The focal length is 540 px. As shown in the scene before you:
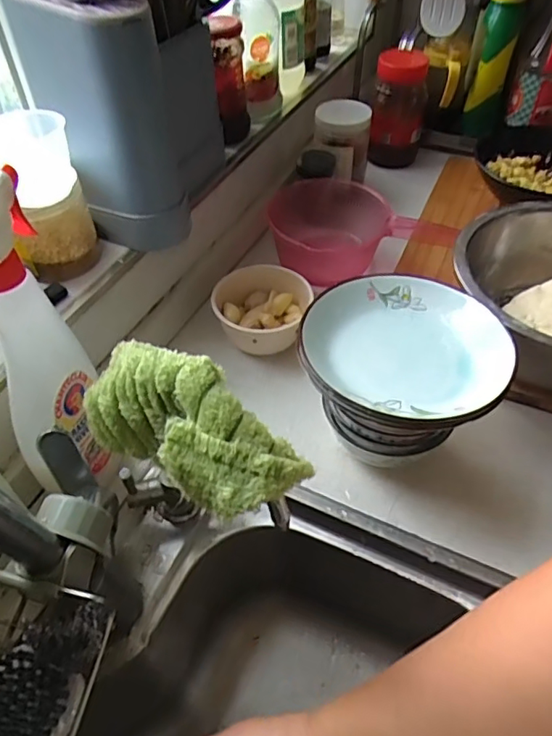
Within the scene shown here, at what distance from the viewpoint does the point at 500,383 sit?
41.9 centimetres

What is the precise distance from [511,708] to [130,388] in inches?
10.24

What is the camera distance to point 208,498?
251mm

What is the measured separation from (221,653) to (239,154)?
0.604 m

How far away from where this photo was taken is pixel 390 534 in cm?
49.4

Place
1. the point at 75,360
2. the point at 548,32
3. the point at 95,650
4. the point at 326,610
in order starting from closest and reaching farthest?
1. the point at 95,650
2. the point at 75,360
3. the point at 326,610
4. the point at 548,32

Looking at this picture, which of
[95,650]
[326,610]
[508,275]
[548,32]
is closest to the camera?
[95,650]

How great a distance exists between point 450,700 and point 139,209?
0.474 m

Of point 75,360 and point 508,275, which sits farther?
point 508,275

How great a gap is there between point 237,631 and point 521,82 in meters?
0.983

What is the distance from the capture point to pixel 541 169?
85.2cm

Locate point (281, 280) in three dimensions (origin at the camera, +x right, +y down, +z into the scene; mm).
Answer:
(6, -107, 655)

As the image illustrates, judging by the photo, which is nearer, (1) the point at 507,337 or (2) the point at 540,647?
(2) the point at 540,647

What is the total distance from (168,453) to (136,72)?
361 millimetres

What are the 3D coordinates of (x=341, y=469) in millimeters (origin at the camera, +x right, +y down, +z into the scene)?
(66, 102, 542)

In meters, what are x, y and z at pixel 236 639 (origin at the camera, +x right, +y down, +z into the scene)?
(-0.042, 0.294, 0.583)

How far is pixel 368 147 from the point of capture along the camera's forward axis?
2.925ft

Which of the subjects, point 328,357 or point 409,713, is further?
point 328,357

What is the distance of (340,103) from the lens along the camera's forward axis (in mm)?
796

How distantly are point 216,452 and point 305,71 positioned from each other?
29.80 inches

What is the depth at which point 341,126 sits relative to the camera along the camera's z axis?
78.2cm

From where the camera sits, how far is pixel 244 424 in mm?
257

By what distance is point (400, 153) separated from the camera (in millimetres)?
942
